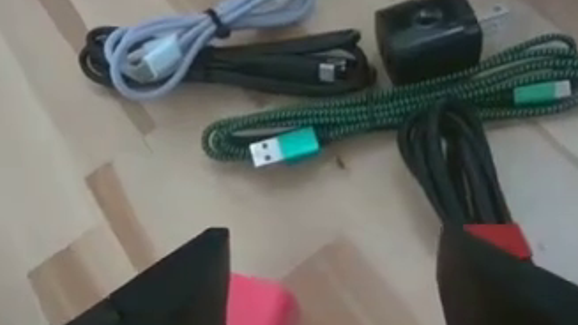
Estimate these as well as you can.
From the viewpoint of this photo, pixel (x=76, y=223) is 27.0 centimeters away.
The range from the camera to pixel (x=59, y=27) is 32.8 centimeters.
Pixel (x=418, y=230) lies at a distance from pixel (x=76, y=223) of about 15.6 centimeters.
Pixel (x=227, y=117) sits 28.0 centimeters from the camera.
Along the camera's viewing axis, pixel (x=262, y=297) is 20.5 centimeters out.
